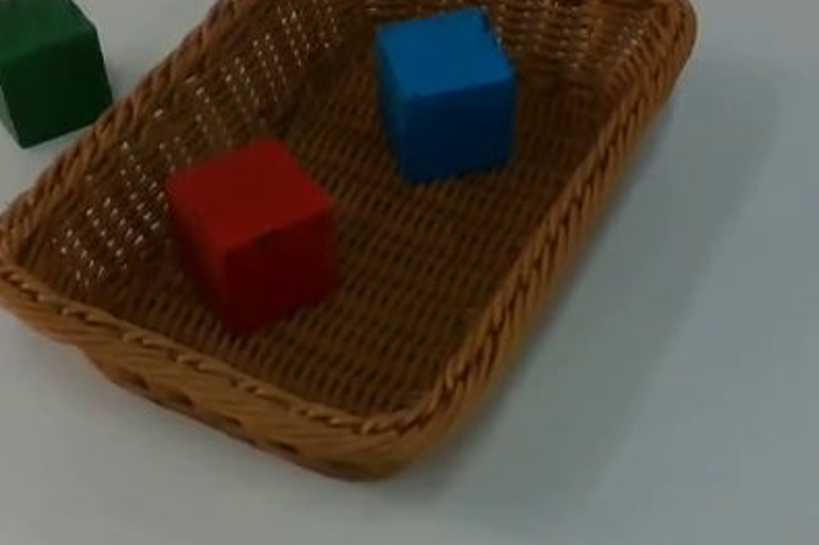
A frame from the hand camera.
Width-wise, the red cube near (253, 231) comes in at 0.06 m.
The scene depth at the basket is 0.42 m.
Between the basket near (245, 407) and the green cube near (38, 56), the distance is 0.24 m.
Ranking the green cube near (38, 56) and the red cube near (253, 231) by depth, the farther comes out as the green cube.
